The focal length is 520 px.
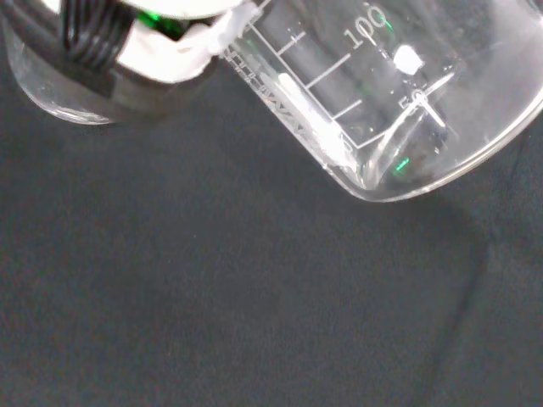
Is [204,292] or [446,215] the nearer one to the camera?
[204,292]

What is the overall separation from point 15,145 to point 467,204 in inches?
9.75

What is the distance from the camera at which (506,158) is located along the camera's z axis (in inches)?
13.25

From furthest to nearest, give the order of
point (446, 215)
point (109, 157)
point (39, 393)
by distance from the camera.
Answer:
point (446, 215) > point (109, 157) > point (39, 393)

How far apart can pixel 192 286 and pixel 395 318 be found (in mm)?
114

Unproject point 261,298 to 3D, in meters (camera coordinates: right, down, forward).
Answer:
(-0.006, 0.046, 0.254)

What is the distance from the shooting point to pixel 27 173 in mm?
222

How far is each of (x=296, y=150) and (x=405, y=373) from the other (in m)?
0.133

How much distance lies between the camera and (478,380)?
0.296 metres

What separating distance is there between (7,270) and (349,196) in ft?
0.555

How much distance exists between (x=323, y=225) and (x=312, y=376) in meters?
0.077

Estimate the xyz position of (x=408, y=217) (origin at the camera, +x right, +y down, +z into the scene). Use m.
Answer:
(0.077, 0.008, 0.297)

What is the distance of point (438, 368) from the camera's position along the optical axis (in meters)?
0.287

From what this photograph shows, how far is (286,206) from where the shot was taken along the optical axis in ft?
0.879

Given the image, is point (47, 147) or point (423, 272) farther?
point (423, 272)

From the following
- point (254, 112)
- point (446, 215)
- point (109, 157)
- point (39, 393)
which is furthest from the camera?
point (446, 215)

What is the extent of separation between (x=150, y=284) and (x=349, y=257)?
105mm

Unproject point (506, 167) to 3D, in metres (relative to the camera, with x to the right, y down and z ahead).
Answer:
(0.149, -0.024, 0.335)

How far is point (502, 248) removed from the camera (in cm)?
32.2

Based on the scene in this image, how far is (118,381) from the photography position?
0.726ft

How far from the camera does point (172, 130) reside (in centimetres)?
25.1

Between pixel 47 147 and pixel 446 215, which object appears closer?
pixel 47 147

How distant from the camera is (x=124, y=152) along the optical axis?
0.240m
